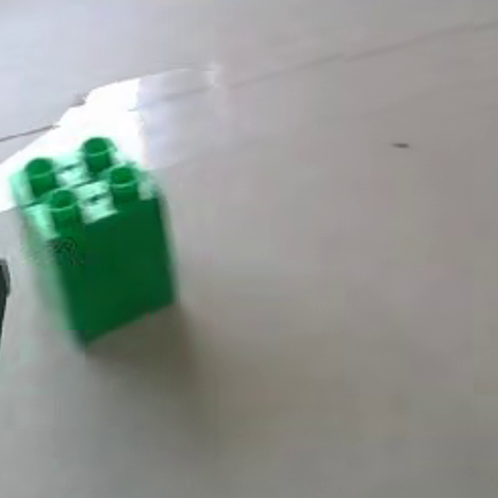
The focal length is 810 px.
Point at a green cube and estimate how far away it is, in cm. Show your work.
Location: (90, 207)
Edge pixels: (67, 158), (135, 319)
Size in the image = √((135 - 67)² + (319 - 158)²) = 175 px
Actual size ≈ 4.4 cm
Distance = focal length × actual size / size in the image = 810 × 4.4 / 175 = 20.4 cm
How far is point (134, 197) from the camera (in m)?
0.18
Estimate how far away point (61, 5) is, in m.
0.35
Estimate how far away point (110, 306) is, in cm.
19.7
